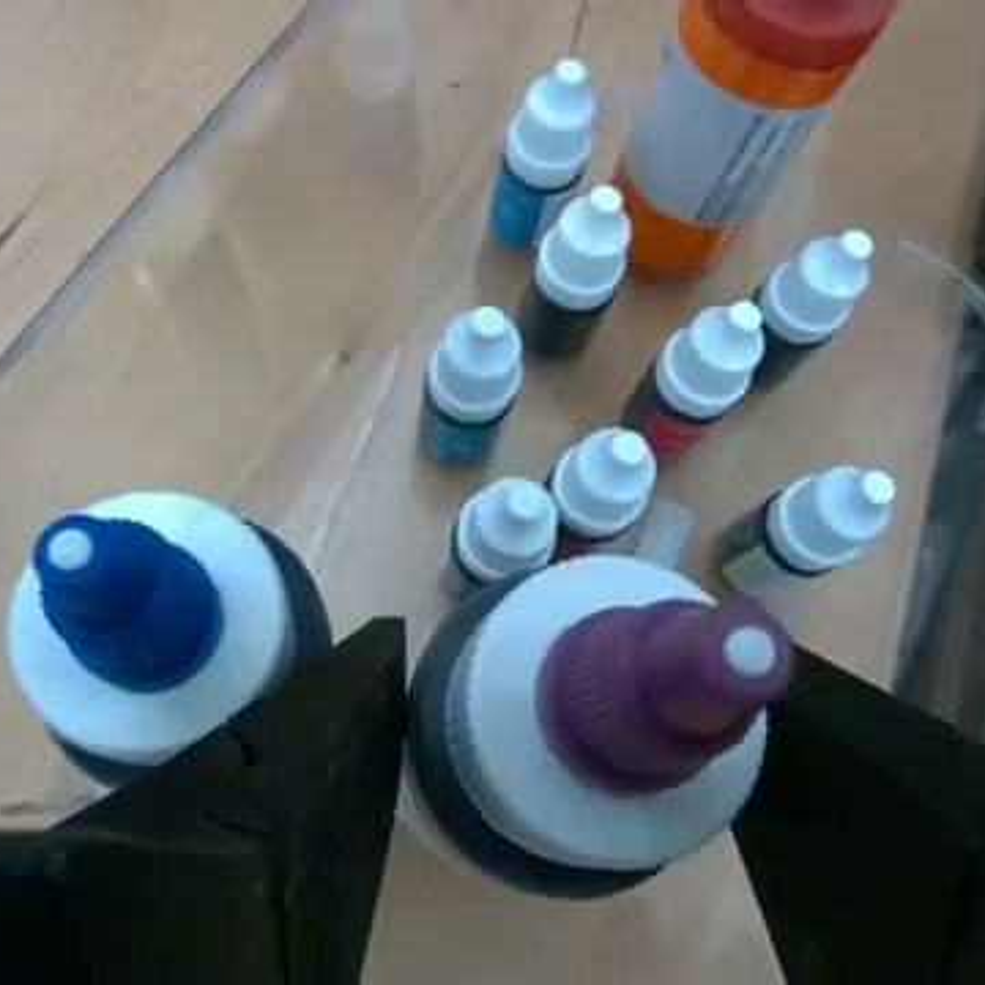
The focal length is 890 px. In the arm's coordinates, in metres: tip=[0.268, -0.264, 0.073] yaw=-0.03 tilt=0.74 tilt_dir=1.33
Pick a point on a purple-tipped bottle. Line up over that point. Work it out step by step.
Purple-tipped bottle: at (616, 715)
Where the gripper would land: (528, 656)
Offset right in the image ~ -0.006 m, ignoring height (the point only appears right of the landing spot because of the viewpoint)
Offset up in the image ~ -0.012 m
Image right, in the arm's axes = (cos(yaw), sin(yaw)) = (cos(-0.03), sin(-0.03)) = (1.000, -0.030)
Image up, in the arm's axes = (-sin(yaw), cos(yaw)) = (0.030, 1.000)
Move = offset right * image right + offset up * image up = -0.006 * (1.000, -0.030) + (-0.012) * (0.030, 1.000) = (-0.006, -0.012) m
Goal = tip + move = (0.268, -0.264) + (-0.006, -0.012) = (0.262, -0.276) m
Length of the move = sqrt((-0.006)**2 + (-0.012)**2) = 0.013 m
Lined up to begin with (within 0.02 m)? 0.013 < 0.02, so yes
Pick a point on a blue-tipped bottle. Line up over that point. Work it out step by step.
Blue-tipped bottle: at (124, 616)
Where the gripper would land: (528, 656)
Offset right in the image ~ -0.044 m
Offset up in the image ~ -0.003 m
Image right, in the arm's axes = (cos(yaw), sin(yaw)) = (cos(-0.03), sin(-0.03)) = (1.000, -0.030)
Image up, in the arm's axes = (-sin(yaw), cos(yaw)) = (0.030, 1.000)
Move = offset right * image right + offset up * image up = -0.044 * (1.000, -0.030) + (-0.003) * (0.030, 1.000) = (-0.044, -0.002) m
Goal = tip + move = (0.268, -0.264) + (-0.044, -0.002) = (0.224, -0.266) m
Length of the move = sqrt((-0.044)**2 + (-0.002)**2) = 0.044 m
Lined up to begin with (within 0.02 m)? 0.044 >= 0.02, so no
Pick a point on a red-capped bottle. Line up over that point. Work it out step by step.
Red-capped bottle: at (740, 113)
Where the gripper would land: (528, 656)
Offset right in the image ~ 0.050 m
Offset up in the image ~ 0.111 m
Image right, in the arm's axes = (cos(yaw), sin(yaw)) = (cos(-0.03), sin(-0.03)) = (1.000, -0.030)
Image up, in the arm's axes = (-sin(yaw), cos(yaw)) = (0.030, 1.000)
Move = offset right * image right + offset up * image up = 0.050 * (1.000, -0.030) + 0.111 * (0.030, 1.000) = (0.053, 0.110) m
Goal = tip + move = (0.268, -0.264) + (0.053, 0.110) = (0.321, -0.154) m
Length of the move = sqrt(0.053**2 + 0.110**2) = 0.122 m
Lined up to begin with (within 0.02 m)? 0.122 >= 0.02, so no
